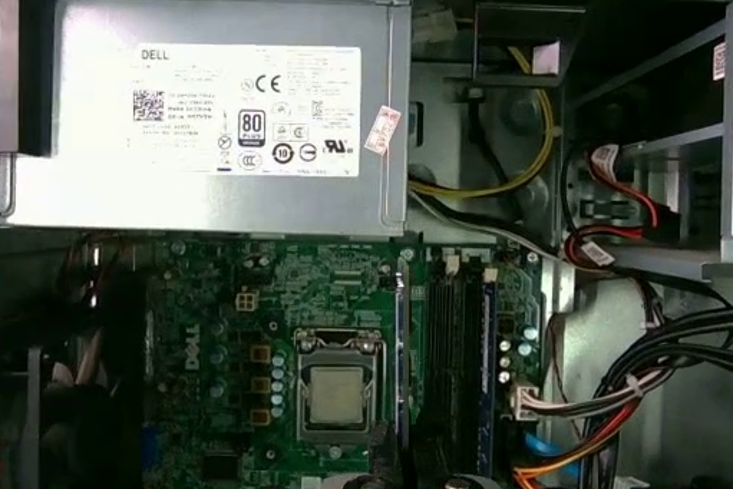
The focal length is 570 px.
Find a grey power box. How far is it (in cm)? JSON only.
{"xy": [200, 194], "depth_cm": 18.7}
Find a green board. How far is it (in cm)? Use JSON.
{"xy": [191, 306], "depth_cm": 32.9}
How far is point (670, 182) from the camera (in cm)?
33.9
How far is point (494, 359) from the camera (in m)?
0.311
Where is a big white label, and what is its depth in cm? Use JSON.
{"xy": [248, 111], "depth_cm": 18.6}
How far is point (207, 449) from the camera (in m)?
0.329
